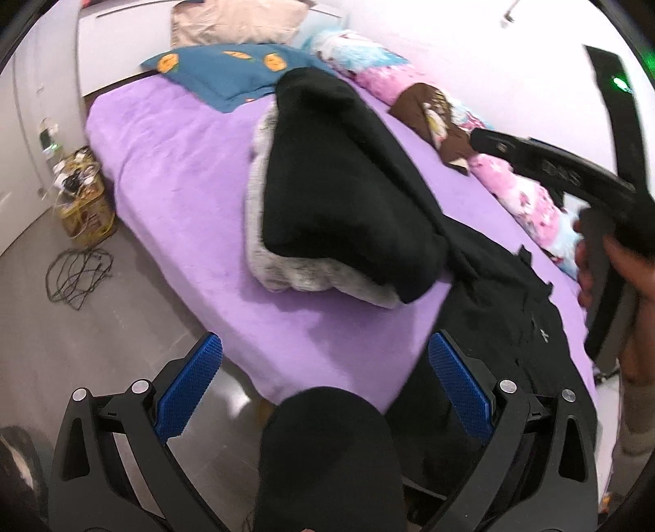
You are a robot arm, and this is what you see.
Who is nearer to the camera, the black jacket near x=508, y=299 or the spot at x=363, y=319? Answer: The spot at x=363, y=319.
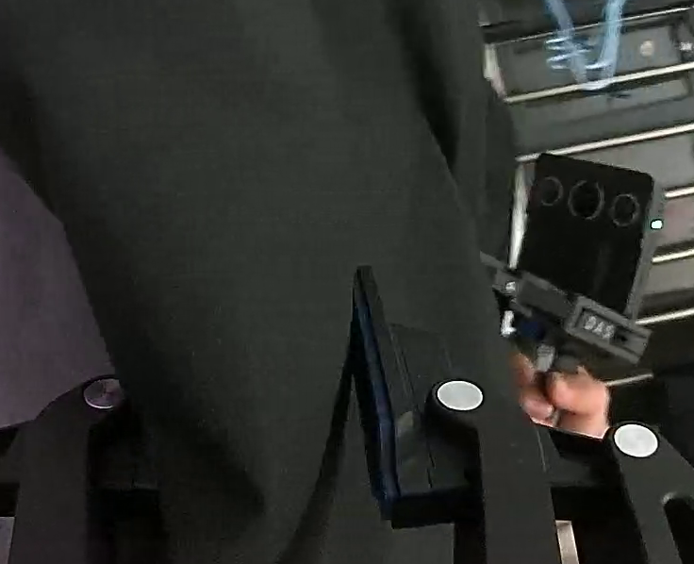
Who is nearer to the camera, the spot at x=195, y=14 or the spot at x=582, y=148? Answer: The spot at x=195, y=14.
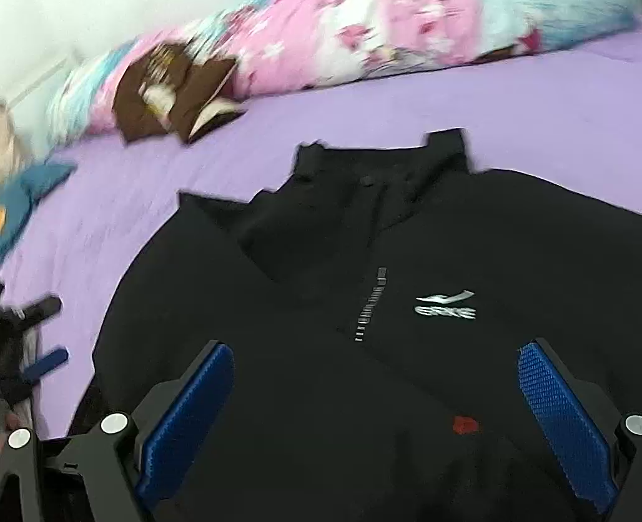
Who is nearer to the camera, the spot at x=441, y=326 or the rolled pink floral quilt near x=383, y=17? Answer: The spot at x=441, y=326.
